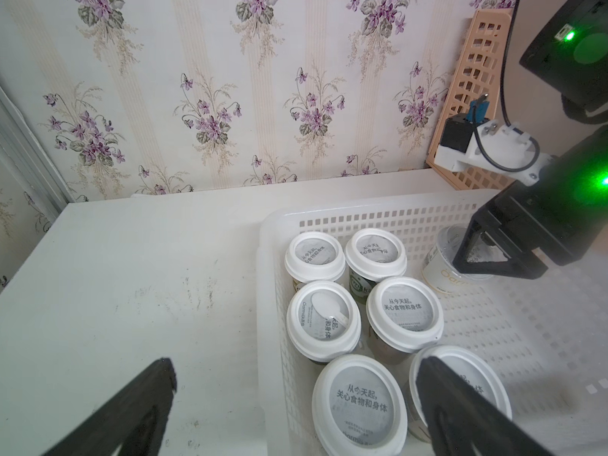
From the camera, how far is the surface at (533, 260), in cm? 21.6 cm
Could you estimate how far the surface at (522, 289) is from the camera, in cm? 33.2 cm
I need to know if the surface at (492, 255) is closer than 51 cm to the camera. yep
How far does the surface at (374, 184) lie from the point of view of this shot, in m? 0.557 m
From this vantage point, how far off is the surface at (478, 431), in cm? 6.6 cm
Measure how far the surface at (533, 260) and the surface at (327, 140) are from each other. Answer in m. 0.427 m
